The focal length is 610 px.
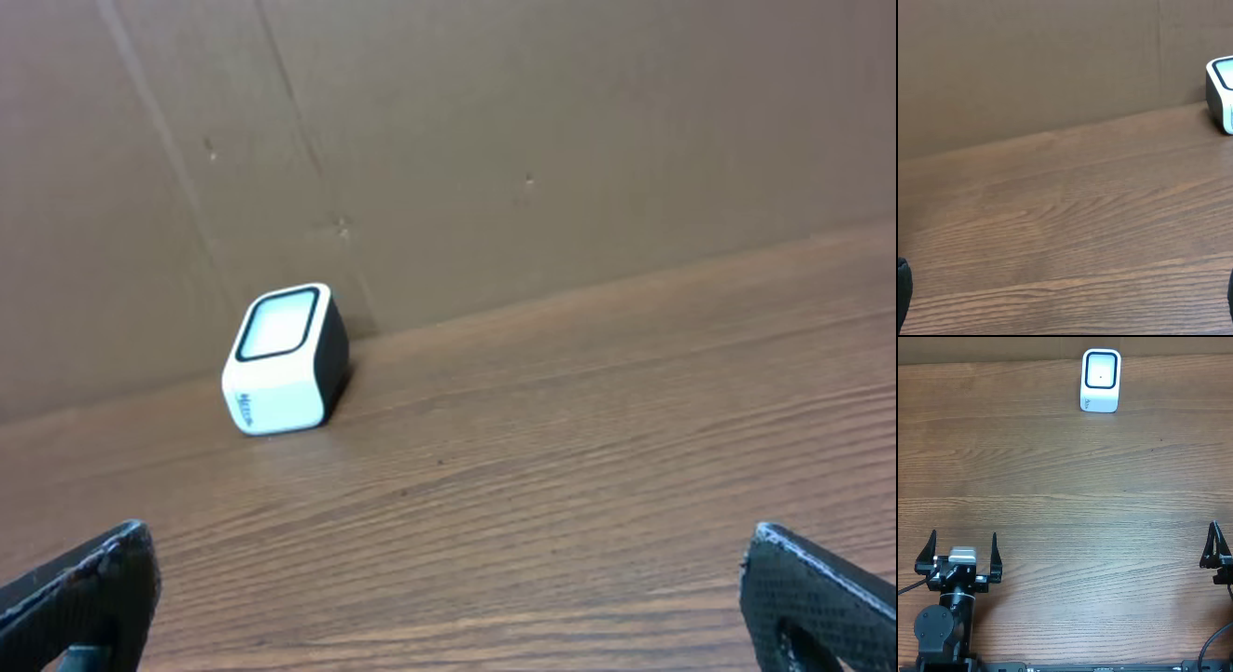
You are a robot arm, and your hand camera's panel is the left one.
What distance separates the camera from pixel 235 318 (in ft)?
2.219

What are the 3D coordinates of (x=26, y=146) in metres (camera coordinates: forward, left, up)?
(0.615, 0.433, 0.195)

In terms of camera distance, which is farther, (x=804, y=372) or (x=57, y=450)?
(x=57, y=450)

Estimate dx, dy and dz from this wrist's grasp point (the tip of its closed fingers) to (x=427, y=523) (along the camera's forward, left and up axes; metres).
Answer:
(0.282, 0.013, -0.082)

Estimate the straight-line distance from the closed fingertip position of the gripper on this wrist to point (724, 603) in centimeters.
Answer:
23.6

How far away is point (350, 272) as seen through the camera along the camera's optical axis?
0.640 meters

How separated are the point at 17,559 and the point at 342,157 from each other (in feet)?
1.439

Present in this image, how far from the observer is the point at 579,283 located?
62.2 centimetres

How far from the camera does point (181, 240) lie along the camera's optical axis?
0.642 meters

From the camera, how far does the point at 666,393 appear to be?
426 millimetres

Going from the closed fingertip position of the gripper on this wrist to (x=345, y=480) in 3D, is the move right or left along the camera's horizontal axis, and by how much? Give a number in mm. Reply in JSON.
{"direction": "left", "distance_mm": 74}

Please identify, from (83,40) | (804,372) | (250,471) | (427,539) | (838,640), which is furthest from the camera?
(83,40)

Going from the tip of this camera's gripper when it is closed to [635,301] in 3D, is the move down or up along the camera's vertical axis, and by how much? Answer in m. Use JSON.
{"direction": "up", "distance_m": 0.066}

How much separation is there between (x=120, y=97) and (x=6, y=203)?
18.8cm

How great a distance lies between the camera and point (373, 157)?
588 millimetres

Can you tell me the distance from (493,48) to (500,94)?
40 mm

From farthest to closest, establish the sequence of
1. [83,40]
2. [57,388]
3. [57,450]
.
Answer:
[57,388], [57,450], [83,40]

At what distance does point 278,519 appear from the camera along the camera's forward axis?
1.388 ft

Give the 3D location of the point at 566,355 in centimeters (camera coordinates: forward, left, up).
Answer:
(51.0, -10.0, -1.6)

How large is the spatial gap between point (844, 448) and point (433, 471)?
0.815 feet

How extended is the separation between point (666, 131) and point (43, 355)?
0.739 m

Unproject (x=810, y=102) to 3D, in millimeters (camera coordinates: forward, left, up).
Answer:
(531, -322, 207)

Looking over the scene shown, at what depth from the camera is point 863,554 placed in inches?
10.88

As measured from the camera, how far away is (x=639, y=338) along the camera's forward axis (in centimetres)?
50.1

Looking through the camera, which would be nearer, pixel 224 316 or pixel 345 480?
pixel 345 480

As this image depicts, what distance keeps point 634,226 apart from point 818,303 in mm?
182

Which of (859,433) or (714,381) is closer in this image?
(859,433)
